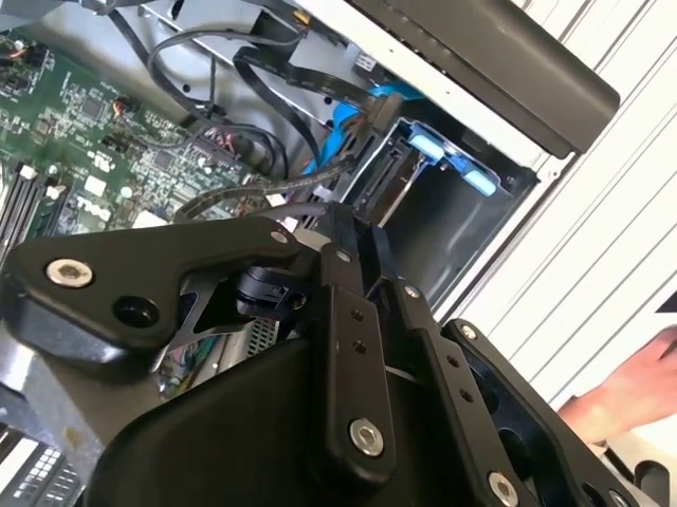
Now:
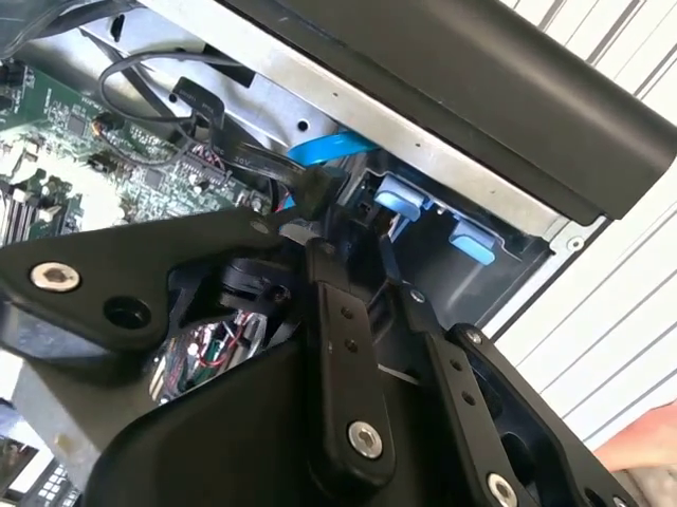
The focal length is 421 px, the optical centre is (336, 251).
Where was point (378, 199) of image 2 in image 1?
[412, 141]
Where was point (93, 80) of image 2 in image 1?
[111, 68]
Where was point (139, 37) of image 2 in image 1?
[194, 17]
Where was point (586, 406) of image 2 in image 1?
[541, 376]
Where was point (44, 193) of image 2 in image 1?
[51, 172]
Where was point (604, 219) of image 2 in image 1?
[574, 154]
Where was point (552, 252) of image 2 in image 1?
[538, 181]
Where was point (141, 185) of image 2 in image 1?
[150, 167]
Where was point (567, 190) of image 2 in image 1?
[549, 130]
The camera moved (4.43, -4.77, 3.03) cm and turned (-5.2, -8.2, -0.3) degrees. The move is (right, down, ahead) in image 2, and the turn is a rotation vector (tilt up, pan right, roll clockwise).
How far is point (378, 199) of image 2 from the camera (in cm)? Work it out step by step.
In image 1: (412, 141)
Lens distortion: small
Without the rotation = (412, 141) rotated by (5.2, 8.2, 0.3) degrees = (480, 95)
Parallax in y = 95 - 199 = -104 px
Pixels from centre = 95 - 251 = -156 px
Depth = (focal length * move down - pixels from centre * move ahead) / parallax = (421 * (-4.77) - (-156) * 3.03) / (-104) = (-2008.17 - (-472.68)) / (-104) = -1535.49 / (-104) = 14.8 cm
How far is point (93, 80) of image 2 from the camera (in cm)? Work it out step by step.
In image 1: (111, 68)
Lens distortion: small
Without the rotation = (111, 68) rotated by (5.2, 8.2, 0.3) degrees = (177, 33)
Parallax in x = 177 - 93 = 84 px
Pixels from centre = 177 - 336 = -159 px
Depth = (focal length * move right - pixels from centre * move ahead) / parallax = (421 * 4.43 - (-159) * 3.03) / 84 = (1865.03 - (-481.77)) / 84 = 2346.8 / 84 = 27.9 cm
